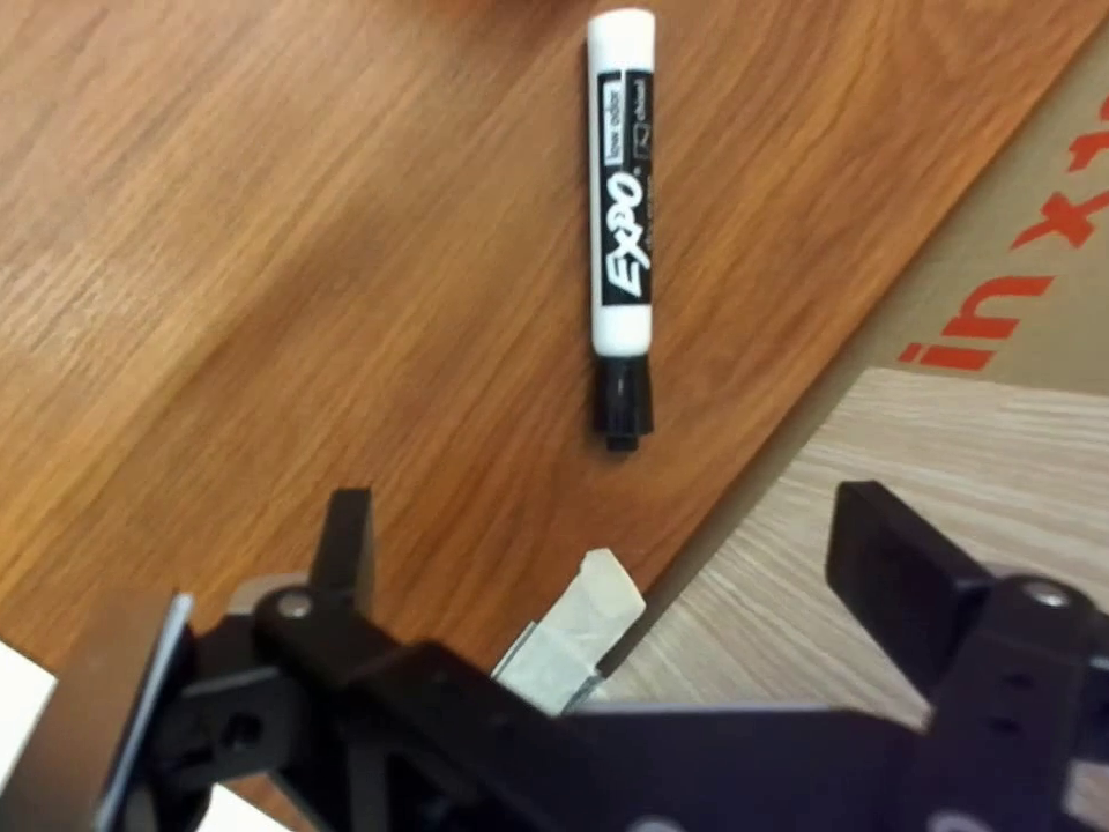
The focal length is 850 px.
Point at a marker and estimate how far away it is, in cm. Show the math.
Position in the image: (625, 160)
Edges: (592, 230), (652, 230)
Size in the image = 652 - 592 = 60 px
Actual size ≈ 1.7 cm
Depth = focal length · actual size / size in the image = 850 · 1.7 / 60 = 24.1 cm
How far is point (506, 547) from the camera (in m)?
0.256
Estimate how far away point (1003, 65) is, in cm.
25.8
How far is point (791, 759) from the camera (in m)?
0.084
